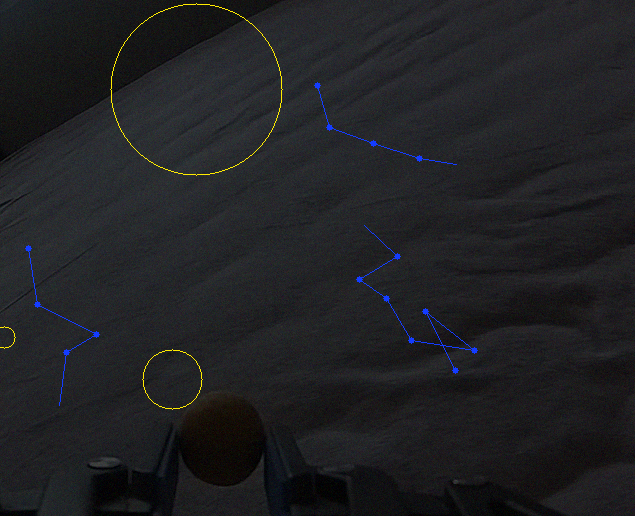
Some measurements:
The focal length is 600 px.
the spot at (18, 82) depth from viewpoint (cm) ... 208.1
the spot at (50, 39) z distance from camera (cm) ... 205.0
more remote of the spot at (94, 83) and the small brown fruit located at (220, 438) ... spot at (94, 83)
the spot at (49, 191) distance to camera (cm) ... 105.5
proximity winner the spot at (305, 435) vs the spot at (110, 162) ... spot at (305, 435)
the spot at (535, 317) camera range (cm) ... 34.9
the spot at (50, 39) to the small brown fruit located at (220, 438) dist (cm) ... 232.9
